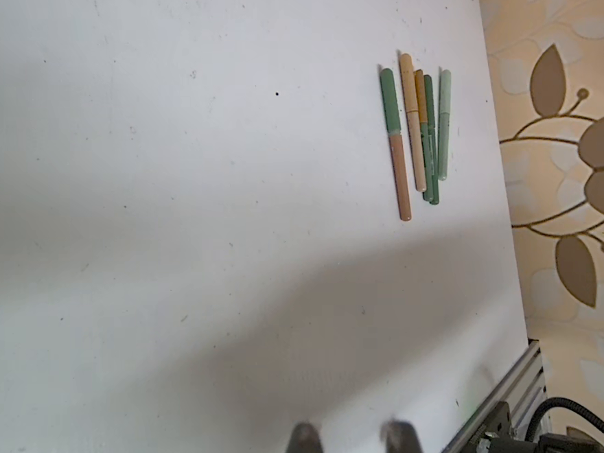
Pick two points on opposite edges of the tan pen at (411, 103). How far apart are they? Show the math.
Physical size ≈ 13.8 cm
Edges: (405, 54), (422, 190)
Size in pixels = sqrt((422 - 405)^2 + (190 - 54)^2) = 137 px
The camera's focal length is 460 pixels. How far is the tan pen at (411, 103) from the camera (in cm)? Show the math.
Distance from the camera = focal length * physical size / size in pixels = 460 * 13.8 / 137 = 46.3 cm
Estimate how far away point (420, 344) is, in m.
0.45
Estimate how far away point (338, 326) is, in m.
0.35
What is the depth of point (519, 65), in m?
0.80
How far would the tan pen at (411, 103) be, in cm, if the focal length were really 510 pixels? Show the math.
Distance from the camera = focal length * physical size / size in pixels = 510 * 13.8 / 137 = 51.4 cm
